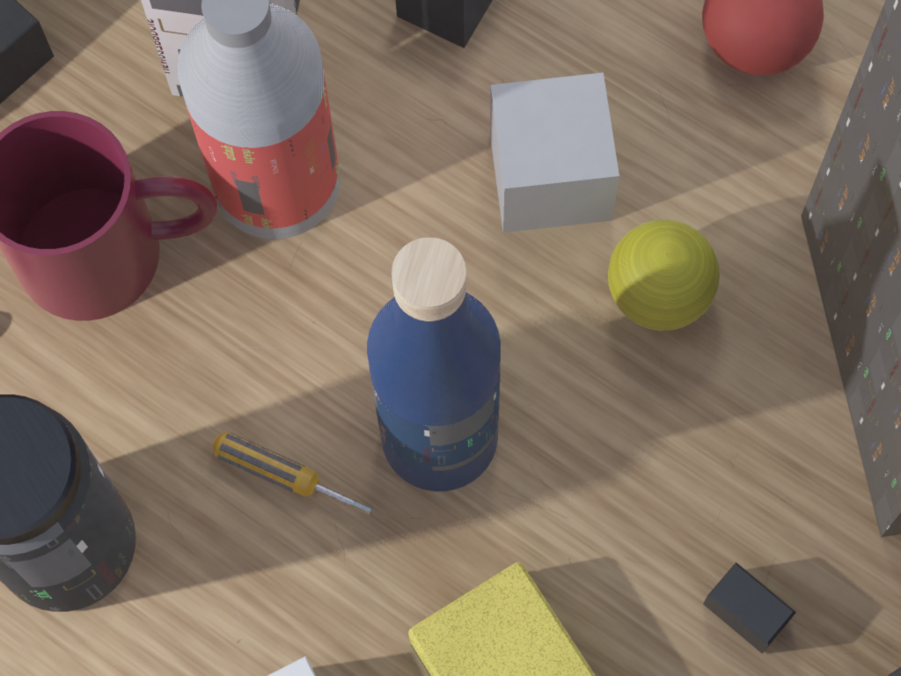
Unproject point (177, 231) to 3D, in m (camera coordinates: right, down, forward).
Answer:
(-0.141, -0.055, 1.033)

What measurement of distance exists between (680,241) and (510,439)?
133 millimetres

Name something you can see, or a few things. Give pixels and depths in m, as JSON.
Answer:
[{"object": "ball", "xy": [663, 275], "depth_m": 0.990}, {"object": "cube", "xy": [553, 152], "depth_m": 1.009}]

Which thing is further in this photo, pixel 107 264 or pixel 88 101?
pixel 88 101

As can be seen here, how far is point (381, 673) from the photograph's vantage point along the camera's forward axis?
0.98 metres

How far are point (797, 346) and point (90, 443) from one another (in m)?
0.37

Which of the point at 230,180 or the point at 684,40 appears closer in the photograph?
the point at 230,180

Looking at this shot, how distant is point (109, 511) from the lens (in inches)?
36.57

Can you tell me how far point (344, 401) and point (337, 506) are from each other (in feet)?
0.18

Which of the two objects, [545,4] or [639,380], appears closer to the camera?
[639,380]

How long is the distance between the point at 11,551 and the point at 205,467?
16.4 centimetres

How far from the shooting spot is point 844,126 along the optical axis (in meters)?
0.94

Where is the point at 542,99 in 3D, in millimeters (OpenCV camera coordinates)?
(47, -122, 1019)

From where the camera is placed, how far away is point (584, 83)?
102.2cm

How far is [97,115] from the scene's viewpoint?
1.08m

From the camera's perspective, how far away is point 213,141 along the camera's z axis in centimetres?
95.6

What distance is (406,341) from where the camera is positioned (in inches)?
33.38

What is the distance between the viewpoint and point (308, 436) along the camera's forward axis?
1.02m
